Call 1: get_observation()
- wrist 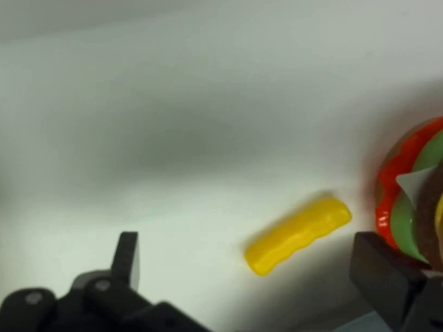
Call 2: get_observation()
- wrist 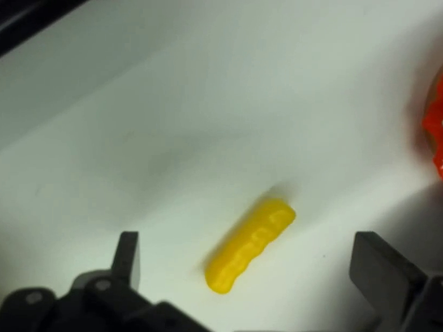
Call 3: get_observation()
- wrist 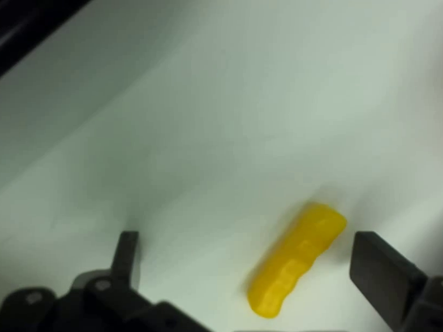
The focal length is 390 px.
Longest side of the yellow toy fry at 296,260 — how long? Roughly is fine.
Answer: It's about 5 cm long.
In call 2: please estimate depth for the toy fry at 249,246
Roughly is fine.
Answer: I'd say 19 cm.
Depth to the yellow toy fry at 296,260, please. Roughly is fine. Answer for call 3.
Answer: The yellow toy fry at 296,260 sits about 16 cm away.
